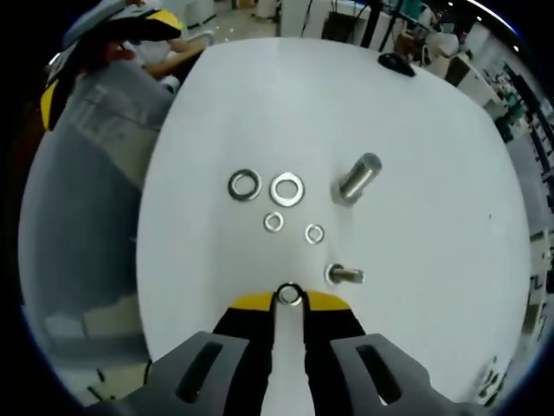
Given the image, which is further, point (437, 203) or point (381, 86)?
point (381, 86)

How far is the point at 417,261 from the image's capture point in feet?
0.529

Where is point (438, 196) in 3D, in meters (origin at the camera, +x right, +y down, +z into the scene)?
(0.213, -0.021, 0.184)

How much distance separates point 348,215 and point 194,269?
16.1 cm

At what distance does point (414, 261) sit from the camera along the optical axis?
0.161m

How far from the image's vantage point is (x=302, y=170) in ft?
0.613

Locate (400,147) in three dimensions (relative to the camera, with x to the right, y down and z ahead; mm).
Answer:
(159, -86, 201)

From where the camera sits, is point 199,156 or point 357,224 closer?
point 357,224

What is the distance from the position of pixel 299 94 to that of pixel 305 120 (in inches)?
2.25

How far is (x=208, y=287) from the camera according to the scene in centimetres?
15.4

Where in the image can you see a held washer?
(287, 295)

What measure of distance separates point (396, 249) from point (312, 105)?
0.206 m

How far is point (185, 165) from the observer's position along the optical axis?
0.622ft

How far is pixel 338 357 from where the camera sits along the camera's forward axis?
48 millimetres

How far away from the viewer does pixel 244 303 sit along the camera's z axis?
0.291ft

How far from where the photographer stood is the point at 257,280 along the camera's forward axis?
0.157 meters

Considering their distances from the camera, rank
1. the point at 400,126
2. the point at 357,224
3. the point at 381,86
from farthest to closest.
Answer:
the point at 381,86 > the point at 400,126 > the point at 357,224

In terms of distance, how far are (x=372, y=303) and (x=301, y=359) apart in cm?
8.9
